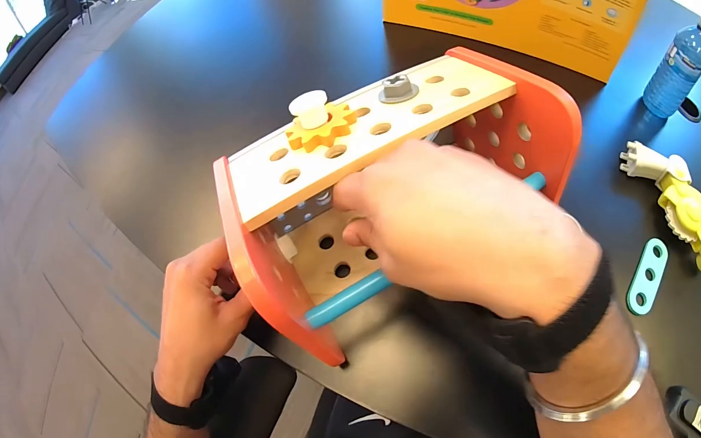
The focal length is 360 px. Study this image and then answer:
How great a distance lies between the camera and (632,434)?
0.435ft

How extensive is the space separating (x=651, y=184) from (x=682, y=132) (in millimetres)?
185

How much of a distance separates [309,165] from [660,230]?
16.20 inches

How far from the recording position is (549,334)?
0.128 metres

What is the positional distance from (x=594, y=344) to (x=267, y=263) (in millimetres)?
199

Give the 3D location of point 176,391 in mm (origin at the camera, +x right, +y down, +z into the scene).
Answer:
(-156, 144, 253)

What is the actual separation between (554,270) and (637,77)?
52.0 centimetres

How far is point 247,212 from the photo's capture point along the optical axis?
8.79 inches

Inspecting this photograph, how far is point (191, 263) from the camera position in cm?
27.3

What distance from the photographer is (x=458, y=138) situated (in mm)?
373

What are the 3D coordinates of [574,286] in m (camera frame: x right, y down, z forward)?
(0.091, 0.028, 0.123)

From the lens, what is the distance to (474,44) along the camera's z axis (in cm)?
51.9

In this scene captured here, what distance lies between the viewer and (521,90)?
23.5cm

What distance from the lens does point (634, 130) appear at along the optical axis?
15.88 inches

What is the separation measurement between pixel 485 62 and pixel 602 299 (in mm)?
219

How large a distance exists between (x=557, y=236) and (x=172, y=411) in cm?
31.9

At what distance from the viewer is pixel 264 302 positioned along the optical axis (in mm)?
183

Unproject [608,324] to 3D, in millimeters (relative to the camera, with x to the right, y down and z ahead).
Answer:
(115, 49, 125)
